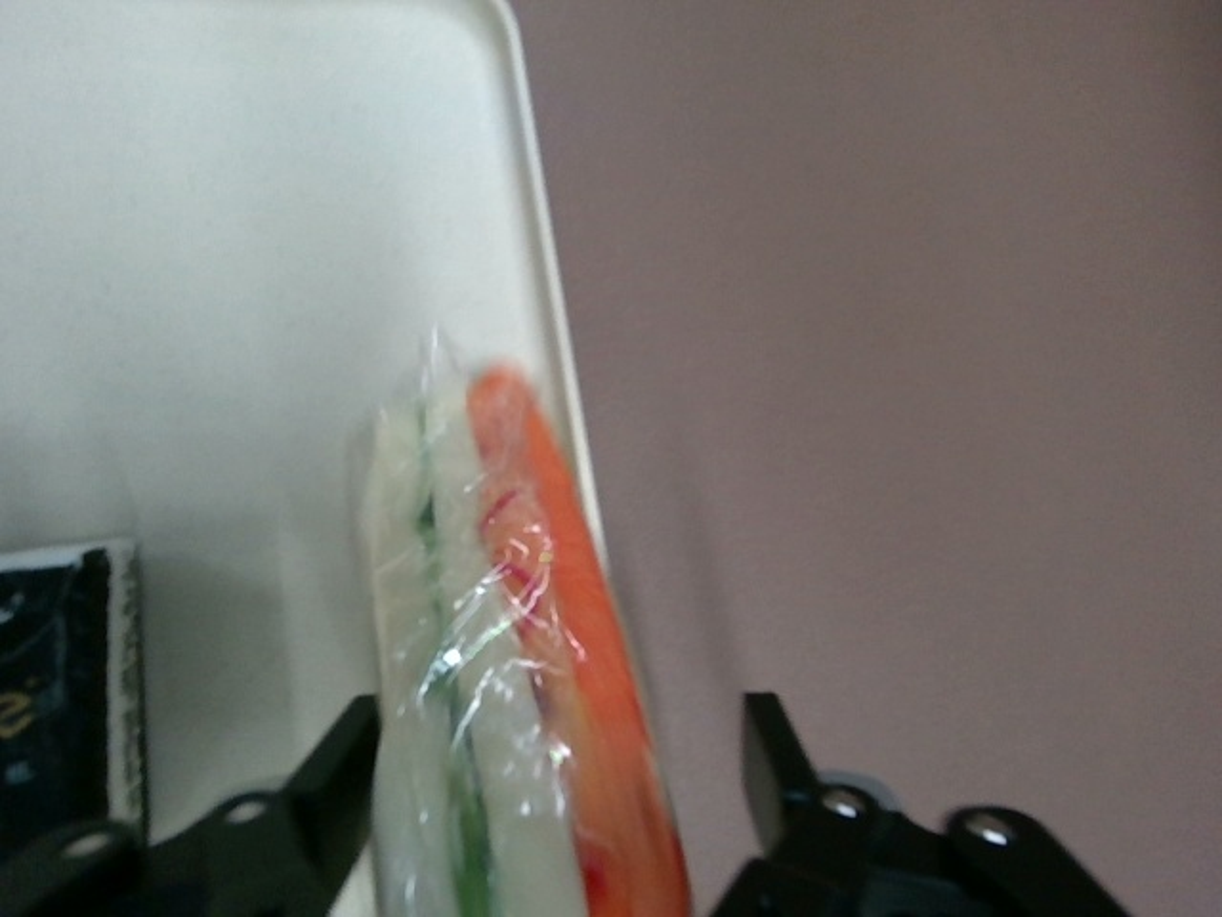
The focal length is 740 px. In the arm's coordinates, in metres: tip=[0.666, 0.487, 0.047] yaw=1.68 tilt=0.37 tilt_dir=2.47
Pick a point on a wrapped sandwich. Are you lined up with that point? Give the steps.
Wrapped sandwich: pixel (518, 669)
Where the gripper would land: (573, 712)
Offset right in the picture ≈ -0.012 m
Offset up in the picture ≈ 0.010 m
Picture right, in the arm's axes = (cos(yaw), sin(yaw)) = (cos(1.68), sin(1.68)) = (-0.109, 0.994)
Picture up, in the arm's axes = (-sin(yaw), cos(yaw)) = (-0.994, -0.109)
Move = offset right * picture right + offset up * picture up = -0.012 * (-0.109, 0.994) + 0.010 * (-0.994, -0.109) = (-0.009, -0.013) m
Target = tip + move = (0.666, 0.487) + (-0.009, -0.013) = (0.657, 0.474) m
Length of the move = sqrt((-0.009)^2 + (-0.013)^2) = 0.016 m
Lined up (within 0.02 m)? 0.016 < 0.02, so yes
